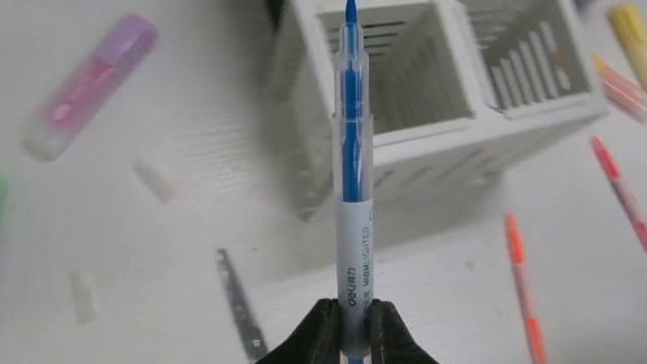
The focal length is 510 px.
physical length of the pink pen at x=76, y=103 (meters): 0.121
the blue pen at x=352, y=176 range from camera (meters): 0.127
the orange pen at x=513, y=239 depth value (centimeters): 44.3
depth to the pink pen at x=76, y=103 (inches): 13.5
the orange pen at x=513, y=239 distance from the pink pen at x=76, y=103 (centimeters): 35.1
